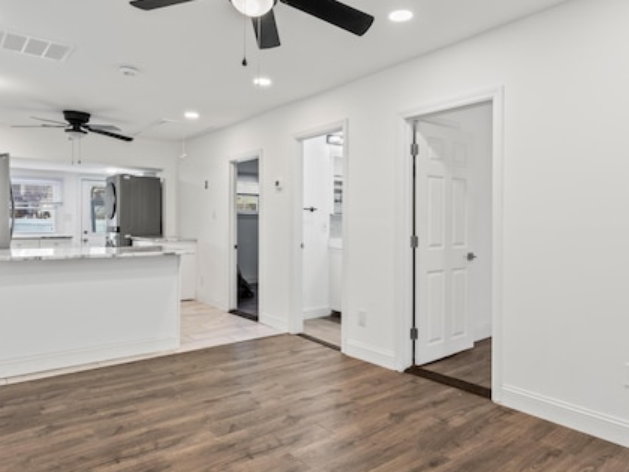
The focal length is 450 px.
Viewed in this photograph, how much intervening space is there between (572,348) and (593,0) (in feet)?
6.76

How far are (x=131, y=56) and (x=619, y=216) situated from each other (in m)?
3.70

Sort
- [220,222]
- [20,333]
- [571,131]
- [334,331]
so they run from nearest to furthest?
1. [571,131]
2. [20,333]
3. [334,331]
4. [220,222]

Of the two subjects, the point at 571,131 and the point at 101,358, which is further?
the point at 101,358

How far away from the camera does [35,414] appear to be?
3.00 m

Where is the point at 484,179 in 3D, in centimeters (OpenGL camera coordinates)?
(177, 59, -456)

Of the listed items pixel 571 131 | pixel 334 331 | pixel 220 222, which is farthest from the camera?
pixel 220 222

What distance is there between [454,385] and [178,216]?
5509mm

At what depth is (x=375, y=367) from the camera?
3824 mm

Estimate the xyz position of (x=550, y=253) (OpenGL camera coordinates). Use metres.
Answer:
(1.49, -0.11, -2.75)

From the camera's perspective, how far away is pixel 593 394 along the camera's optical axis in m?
2.56

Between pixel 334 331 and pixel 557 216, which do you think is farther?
pixel 334 331

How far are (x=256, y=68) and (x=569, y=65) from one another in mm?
2438

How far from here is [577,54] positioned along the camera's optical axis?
2.59 meters

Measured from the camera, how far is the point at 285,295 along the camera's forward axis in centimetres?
510

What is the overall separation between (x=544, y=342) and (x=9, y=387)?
12.4ft

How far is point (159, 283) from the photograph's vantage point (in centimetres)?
441

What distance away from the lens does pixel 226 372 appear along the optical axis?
12.4ft

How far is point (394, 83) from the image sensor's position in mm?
3730

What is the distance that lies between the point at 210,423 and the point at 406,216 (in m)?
2.10

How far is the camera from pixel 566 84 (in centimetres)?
264

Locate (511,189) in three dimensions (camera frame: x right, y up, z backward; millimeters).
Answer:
(1328, 314, -2943)
